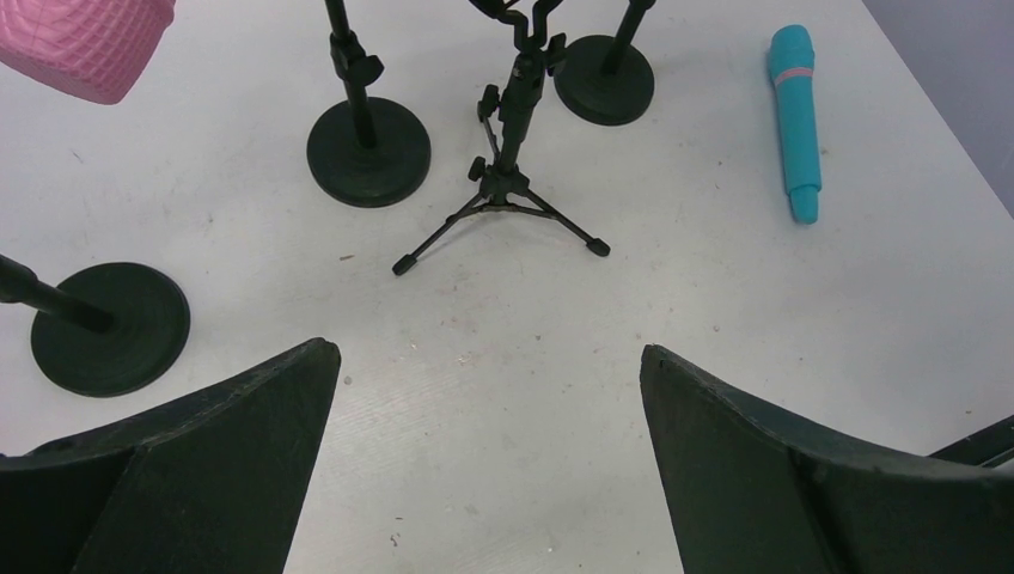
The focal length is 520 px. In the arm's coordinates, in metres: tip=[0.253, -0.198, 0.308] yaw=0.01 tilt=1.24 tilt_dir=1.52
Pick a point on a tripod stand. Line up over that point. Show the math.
Tripod stand: at (501, 179)
Where the gripper would land: (443, 437)
Offset right in the picture ≈ 0.036 m
Offset up in the picture ≈ 0.204 m
Picture right, in the arm's axes = (cos(yaw), sin(yaw)) = (cos(0.01), sin(0.01)) = (1.000, 0.010)
Picture up, in the arm's axes = (-sin(yaw), cos(yaw)) = (-0.010, 1.000)
Move = offset right * picture right + offset up * picture up = 0.036 * (1.000, 0.010) + 0.204 * (-0.010, 1.000) = (0.034, 0.204) m
New position = tip + move = (0.253, -0.198) + (0.034, 0.204) = (0.287, 0.006) m
Distance to move = sqrt(0.034^2 + 0.204^2) = 0.207 m
Lined up before the move (within 0.02 m)? 0.207 >= 0.02, so no
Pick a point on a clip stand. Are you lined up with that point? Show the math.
Clip stand: at (110, 328)
Where the gripper would land: (443, 437)
Offset right in the picture ≈ -0.265 m
Offset up in the picture ≈ 0.076 m
Picture right, in the arm's axes = (cos(yaw), sin(yaw)) = (cos(0.01), sin(0.01)) = (1.000, 0.010)
Picture up, in the arm's axes = (-sin(yaw), cos(yaw)) = (-0.010, 1.000)
Move = offset right * picture right + offset up * picture up = -0.265 * (1.000, 0.010) + 0.076 * (-0.010, 1.000) = (-0.266, 0.073) m
New position = tip + move = (0.253, -0.198) + (-0.266, 0.073) = (-0.013, -0.125) m
Distance to move = sqrt((-0.266)^2 + 0.073^2) = 0.276 m
Lined up (within 0.02 m)? 0.276 >= 0.02, so no
